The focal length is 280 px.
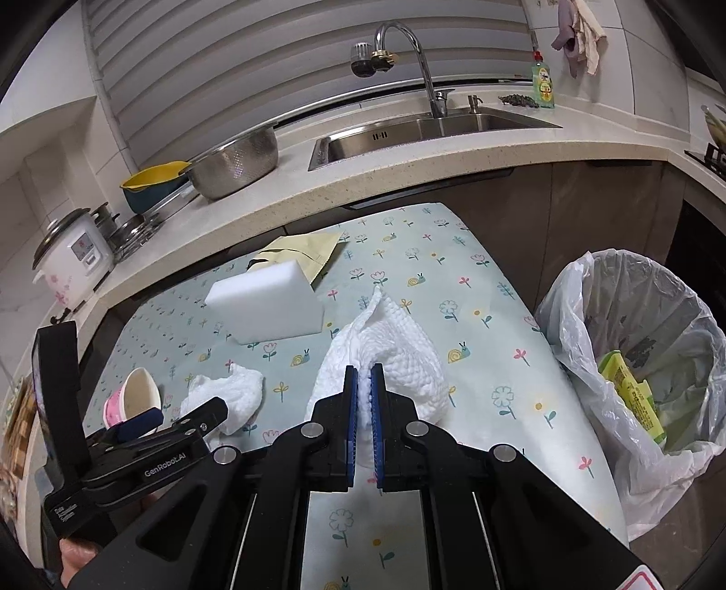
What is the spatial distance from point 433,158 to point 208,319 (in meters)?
0.40

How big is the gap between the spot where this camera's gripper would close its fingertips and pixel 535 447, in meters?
0.12

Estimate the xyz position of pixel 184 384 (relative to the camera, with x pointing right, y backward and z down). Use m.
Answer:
(-0.208, -0.269, 0.091)

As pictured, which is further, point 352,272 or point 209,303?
point 352,272

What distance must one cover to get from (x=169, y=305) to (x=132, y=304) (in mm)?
180

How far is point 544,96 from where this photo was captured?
60.8cm

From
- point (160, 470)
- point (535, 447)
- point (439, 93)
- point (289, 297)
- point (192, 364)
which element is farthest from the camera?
point (439, 93)

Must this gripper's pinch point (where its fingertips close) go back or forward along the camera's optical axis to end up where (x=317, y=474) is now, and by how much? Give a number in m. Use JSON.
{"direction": "back", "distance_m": 0.065}

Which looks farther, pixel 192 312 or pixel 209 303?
pixel 192 312

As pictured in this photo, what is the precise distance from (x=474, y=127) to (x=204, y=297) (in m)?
0.87

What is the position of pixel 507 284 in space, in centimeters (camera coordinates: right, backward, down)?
(13.5, -24.3, -1.9)

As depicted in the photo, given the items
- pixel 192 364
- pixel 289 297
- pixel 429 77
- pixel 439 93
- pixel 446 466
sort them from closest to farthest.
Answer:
pixel 446 466 < pixel 289 297 < pixel 192 364 < pixel 429 77 < pixel 439 93

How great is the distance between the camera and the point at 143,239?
602 millimetres

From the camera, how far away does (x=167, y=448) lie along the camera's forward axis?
11.0 cm

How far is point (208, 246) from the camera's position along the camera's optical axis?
1.386 ft

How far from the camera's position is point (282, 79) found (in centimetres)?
68.7

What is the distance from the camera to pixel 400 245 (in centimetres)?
33.4

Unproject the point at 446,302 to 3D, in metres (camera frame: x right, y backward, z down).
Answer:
(0.074, -0.249, -0.002)

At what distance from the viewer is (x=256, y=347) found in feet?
0.91

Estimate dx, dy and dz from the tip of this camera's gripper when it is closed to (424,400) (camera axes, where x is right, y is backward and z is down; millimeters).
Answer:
(28, -2, 10)

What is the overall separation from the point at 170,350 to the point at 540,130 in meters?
0.77

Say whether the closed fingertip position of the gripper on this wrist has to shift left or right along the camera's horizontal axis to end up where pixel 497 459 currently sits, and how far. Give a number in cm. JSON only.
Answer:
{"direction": "right", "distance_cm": 3.4}

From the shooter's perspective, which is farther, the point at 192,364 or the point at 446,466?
the point at 192,364

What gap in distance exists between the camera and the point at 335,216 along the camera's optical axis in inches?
16.90

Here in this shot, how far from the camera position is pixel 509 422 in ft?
0.51

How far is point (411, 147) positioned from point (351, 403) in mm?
462

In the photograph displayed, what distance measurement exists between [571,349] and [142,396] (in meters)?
0.41
